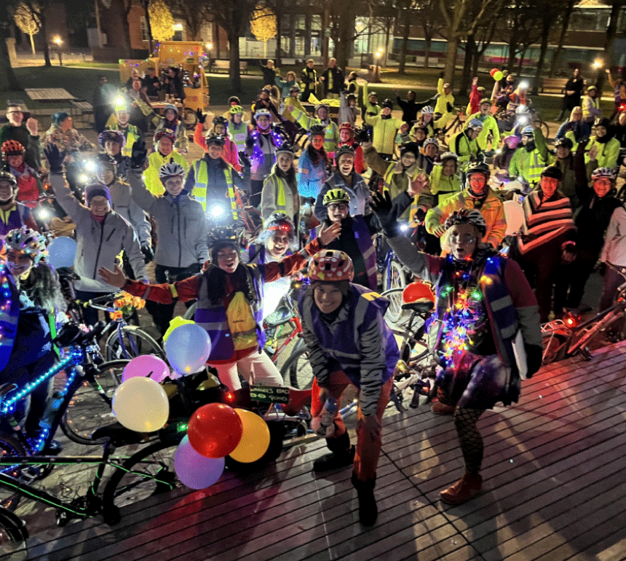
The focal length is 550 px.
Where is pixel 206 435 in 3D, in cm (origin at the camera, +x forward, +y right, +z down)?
(342, -67, 97)

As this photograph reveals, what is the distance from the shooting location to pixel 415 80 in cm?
4166

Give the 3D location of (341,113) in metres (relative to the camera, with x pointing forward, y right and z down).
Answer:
(15.50, 0.82, -4.74)

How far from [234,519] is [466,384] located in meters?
1.93

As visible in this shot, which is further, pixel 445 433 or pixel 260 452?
pixel 445 433

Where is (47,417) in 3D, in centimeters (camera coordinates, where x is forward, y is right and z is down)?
(445, -216, 112)

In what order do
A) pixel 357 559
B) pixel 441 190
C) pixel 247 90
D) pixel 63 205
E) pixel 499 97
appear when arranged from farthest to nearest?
pixel 247 90 > pixel 499 97 > pixel 441 190 > pixel 63 205 > pixel 357 559

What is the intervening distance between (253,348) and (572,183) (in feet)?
21.2

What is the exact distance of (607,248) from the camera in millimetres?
6348

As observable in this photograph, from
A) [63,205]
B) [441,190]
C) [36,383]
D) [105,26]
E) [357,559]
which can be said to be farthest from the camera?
[105,26]

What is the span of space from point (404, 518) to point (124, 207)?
16.9 ft

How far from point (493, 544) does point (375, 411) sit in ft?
3.77

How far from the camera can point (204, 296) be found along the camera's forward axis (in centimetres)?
423

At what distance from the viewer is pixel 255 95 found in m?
30.4

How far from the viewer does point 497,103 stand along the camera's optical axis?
17328 mm

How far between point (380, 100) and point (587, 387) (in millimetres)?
25513

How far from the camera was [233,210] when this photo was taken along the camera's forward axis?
807cm

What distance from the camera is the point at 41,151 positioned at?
942 centimetres

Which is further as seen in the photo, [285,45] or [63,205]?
[285,45]

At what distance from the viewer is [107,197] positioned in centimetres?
542

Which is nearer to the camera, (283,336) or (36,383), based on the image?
(36,383)

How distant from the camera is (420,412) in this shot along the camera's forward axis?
4.96 m

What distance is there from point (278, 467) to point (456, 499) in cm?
135
